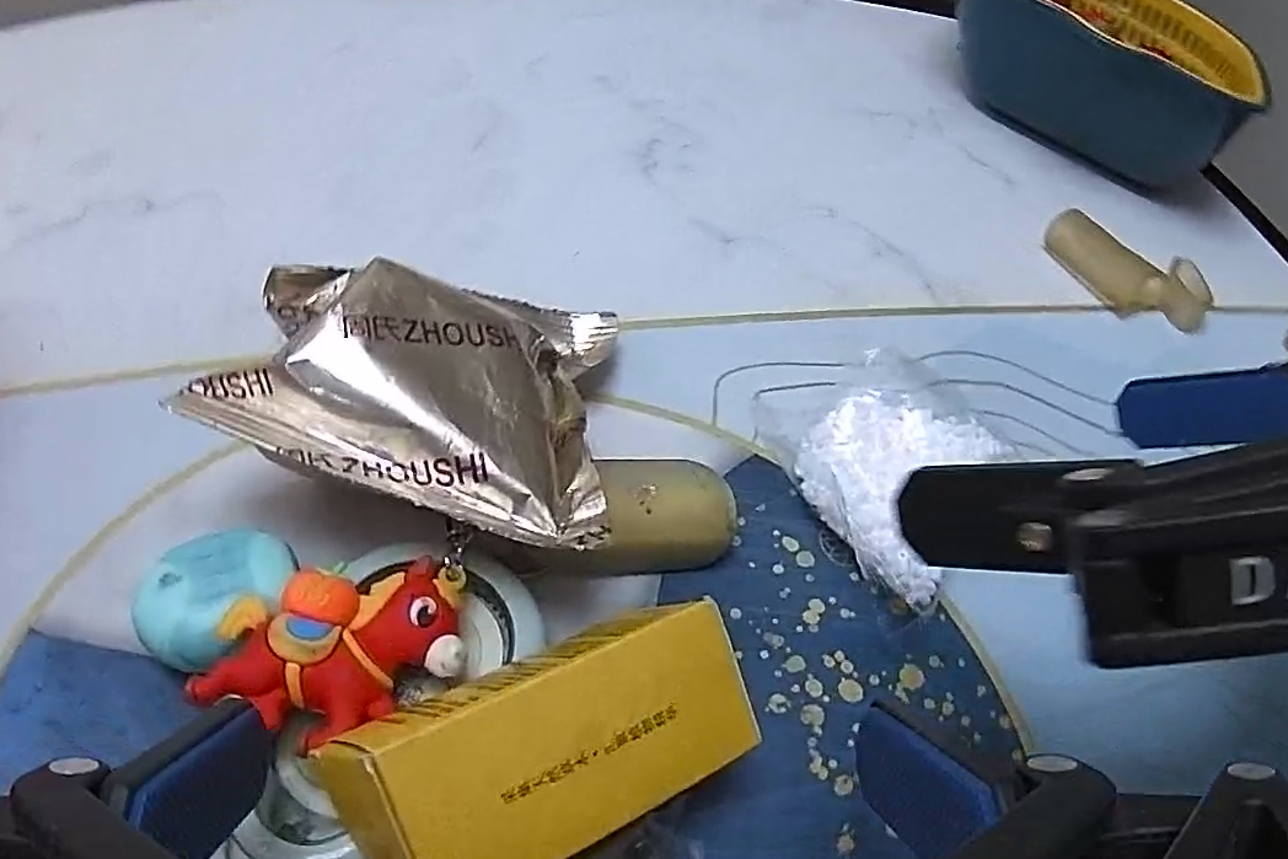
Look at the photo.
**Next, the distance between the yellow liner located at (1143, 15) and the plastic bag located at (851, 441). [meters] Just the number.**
0.417

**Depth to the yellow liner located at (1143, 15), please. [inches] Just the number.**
15.9

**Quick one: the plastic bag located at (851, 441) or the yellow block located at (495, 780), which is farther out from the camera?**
plastic bag

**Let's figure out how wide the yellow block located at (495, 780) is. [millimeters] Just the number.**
33

